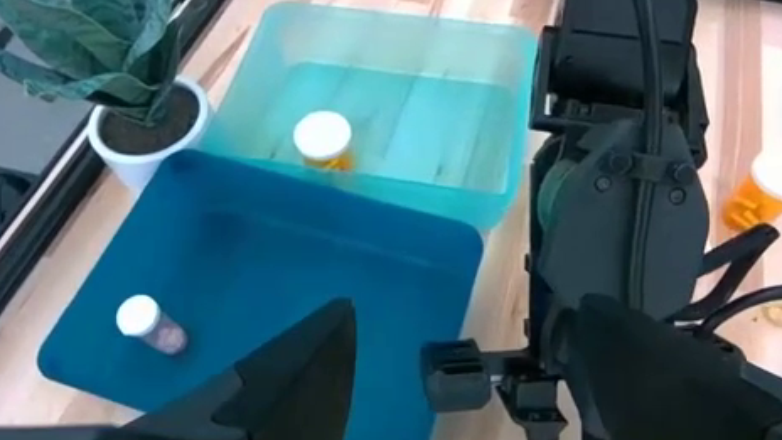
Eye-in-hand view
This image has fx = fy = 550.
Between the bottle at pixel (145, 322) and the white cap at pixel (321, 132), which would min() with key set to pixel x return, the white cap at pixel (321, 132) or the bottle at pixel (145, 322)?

The bottle.

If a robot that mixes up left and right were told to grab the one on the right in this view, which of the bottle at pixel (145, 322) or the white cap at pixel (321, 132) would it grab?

The bottle.

